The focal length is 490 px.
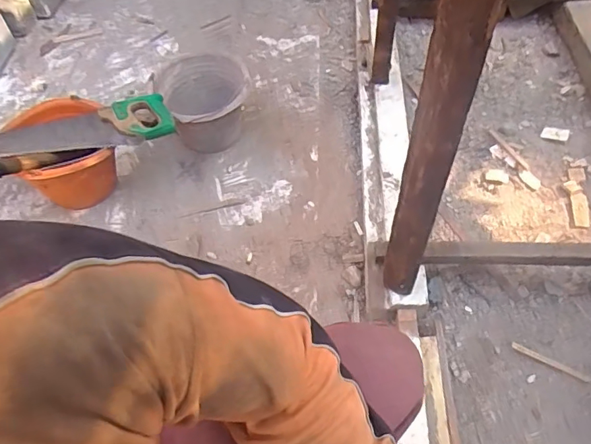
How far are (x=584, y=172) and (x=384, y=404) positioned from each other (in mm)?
1018

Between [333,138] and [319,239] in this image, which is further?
[333,138]

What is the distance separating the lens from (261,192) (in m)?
1.171

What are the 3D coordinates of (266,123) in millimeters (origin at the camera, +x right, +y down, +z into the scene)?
(-75, -263, 1332)

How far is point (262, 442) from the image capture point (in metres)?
0.384

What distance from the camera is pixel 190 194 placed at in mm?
1191

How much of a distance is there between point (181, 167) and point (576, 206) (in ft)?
3.155

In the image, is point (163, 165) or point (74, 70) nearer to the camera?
point (163, 165)

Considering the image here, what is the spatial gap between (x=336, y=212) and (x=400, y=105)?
0.370 m

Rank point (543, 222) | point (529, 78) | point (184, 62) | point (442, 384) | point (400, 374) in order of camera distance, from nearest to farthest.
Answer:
point (400, 374), point (442, 384), point (543, 222), point (184, 62), point (529, 78)

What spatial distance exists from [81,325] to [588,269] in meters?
1.070

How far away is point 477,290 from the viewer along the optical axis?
98.2 cm

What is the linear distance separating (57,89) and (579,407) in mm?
1536

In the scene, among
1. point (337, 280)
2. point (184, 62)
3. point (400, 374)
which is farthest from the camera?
point (184, 62)

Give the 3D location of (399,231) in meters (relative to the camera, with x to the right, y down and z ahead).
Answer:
(0.169, 0.017, 0.785)

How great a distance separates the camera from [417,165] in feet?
2.177

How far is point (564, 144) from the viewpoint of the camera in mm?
1255

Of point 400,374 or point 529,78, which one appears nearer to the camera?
point 400,374

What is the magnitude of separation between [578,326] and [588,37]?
915 millimetres

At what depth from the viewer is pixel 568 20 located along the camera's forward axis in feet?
4.850

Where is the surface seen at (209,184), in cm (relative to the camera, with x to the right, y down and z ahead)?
(-20.7, -8.8, 119.5)

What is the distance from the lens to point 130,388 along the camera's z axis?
0.228 m

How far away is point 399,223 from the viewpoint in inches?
30.29
